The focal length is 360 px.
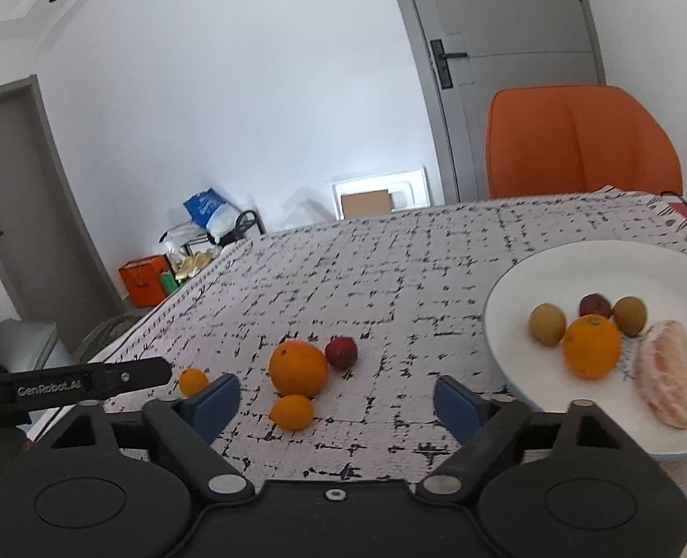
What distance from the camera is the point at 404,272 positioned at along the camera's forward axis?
35.4 centimetres

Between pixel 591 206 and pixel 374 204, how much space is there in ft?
4.563

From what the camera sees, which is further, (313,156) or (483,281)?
(313,156)

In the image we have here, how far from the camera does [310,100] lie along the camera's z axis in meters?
1.604

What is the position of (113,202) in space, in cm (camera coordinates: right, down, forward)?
(-160.1, -55.0, 215.7)

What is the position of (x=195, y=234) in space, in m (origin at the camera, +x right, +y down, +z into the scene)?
(-0.819, -0.253, 1.913)

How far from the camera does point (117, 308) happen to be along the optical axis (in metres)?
2.424

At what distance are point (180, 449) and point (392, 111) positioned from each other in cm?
170.2

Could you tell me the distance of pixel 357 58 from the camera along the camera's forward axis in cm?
144.7

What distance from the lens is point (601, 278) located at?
231mm

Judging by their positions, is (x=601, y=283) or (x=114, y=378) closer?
(x=114, y=378)

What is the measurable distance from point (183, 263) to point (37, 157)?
4.721ft

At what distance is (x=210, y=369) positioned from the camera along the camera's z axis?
0.299 meters

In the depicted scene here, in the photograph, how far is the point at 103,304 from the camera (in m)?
2.348

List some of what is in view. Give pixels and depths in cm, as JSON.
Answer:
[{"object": "white plate", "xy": [521, 272], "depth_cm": 24.5}, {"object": "red fruit", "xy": [341, 352], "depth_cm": 25.2}]

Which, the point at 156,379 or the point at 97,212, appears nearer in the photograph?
the point at 156,379

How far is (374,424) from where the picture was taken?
20.7 cm

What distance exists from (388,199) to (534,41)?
105.0cm
